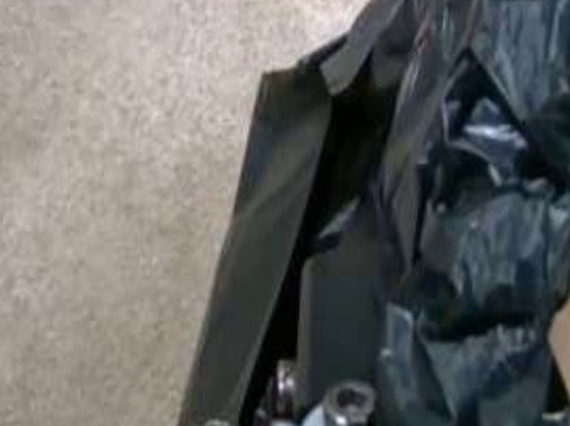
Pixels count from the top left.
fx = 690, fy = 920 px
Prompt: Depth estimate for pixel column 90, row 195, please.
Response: About 49.3 cm

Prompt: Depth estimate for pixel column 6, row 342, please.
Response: About 42.2 cm

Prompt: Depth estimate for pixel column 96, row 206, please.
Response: About 48.9 cm

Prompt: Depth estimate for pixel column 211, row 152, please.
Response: About 53.3 cm

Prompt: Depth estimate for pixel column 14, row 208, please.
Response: About 47.7 cm

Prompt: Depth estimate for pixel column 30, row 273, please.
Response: About 45.2 cm

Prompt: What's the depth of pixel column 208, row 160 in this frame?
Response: About 52.9 cm

